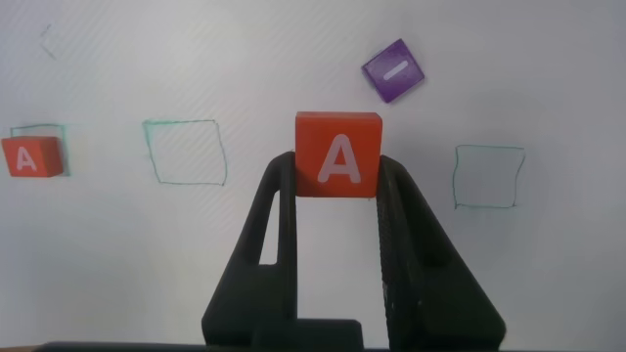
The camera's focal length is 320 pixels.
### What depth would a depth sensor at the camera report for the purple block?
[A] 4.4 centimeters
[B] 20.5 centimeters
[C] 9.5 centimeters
B

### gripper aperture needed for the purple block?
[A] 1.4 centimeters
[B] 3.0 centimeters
B

